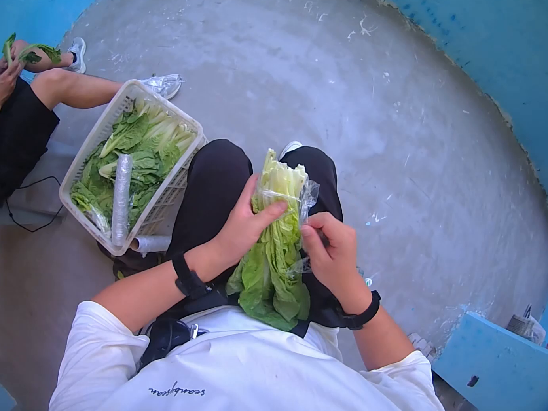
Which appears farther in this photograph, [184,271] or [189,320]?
[189,320]

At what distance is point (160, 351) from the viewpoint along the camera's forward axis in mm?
346

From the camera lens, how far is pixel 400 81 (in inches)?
43.43

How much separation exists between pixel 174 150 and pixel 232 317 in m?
0.58

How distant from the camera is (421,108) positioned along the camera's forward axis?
1135 mm

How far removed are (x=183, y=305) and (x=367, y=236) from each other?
0.95 m

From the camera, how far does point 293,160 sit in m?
0.57

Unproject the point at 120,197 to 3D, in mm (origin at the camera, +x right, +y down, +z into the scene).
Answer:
(-479, -15, 658)

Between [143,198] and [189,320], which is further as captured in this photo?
[143,198]

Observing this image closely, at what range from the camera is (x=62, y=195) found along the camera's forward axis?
63.1 centimetres

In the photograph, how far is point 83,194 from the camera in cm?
66.8

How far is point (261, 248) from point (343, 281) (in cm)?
13.4

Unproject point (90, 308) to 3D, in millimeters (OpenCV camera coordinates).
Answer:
(-261, 160, 259)

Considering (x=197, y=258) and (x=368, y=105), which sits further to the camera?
(x=368, y=105)

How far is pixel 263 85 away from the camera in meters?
1.00

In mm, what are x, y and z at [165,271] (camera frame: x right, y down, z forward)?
(-157, 101, 327)

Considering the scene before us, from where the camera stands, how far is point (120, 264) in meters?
0.90

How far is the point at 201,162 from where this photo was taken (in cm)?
48.2

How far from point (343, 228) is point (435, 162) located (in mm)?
1210

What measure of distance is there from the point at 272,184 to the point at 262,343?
0.743 feet

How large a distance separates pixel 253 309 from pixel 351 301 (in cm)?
16.6

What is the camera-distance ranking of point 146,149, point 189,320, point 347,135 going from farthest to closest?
point 347,135 > point 146,149 > point 189,320

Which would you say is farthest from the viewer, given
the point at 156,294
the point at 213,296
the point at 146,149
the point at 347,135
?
the point at 347,135
